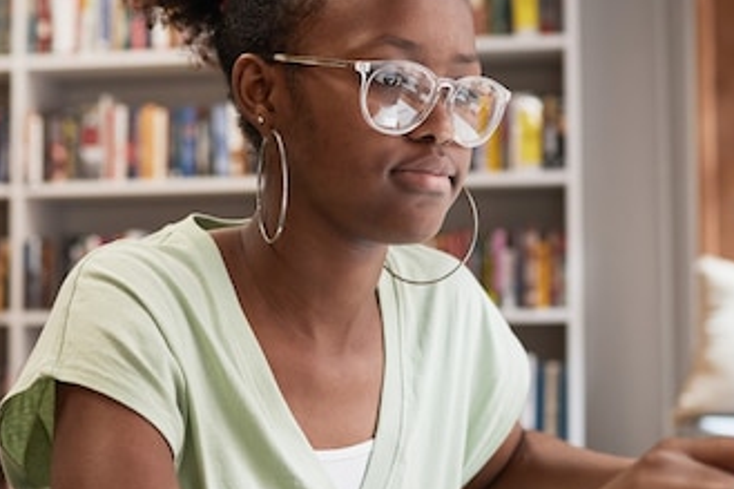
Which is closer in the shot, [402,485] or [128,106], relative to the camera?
[402,485]

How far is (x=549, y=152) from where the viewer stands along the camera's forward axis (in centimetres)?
381

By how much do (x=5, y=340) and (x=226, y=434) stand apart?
11.0 ft

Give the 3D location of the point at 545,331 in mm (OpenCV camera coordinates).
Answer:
(551, 270, 4027)

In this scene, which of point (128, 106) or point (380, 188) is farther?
point (128, 106)

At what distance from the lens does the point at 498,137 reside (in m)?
3.84

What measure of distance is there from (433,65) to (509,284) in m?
2.76

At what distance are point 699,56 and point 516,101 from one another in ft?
1.84

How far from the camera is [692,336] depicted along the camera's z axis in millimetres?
3942

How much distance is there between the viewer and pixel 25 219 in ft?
13.0

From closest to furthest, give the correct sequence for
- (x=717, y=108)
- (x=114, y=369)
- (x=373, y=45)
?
(x=114, y=369) < (x=373, y=45) < (x=717, y=108)

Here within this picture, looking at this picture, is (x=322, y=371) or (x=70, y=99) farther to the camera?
(x=70, y=99)

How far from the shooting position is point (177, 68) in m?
4.03

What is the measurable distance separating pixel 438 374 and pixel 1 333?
326 cm

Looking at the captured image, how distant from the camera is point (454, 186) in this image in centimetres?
113

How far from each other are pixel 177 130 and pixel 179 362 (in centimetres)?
301

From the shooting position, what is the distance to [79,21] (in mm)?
4011

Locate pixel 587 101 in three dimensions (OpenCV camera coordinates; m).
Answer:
(0.68, -0.44, 4.08)

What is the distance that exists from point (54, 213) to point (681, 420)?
2.06m

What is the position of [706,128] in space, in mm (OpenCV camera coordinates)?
(988, -337, 3840)

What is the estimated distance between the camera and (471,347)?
1.30 metres

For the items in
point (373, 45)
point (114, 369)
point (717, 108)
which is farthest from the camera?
point (717, 108)

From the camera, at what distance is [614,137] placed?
408 cm
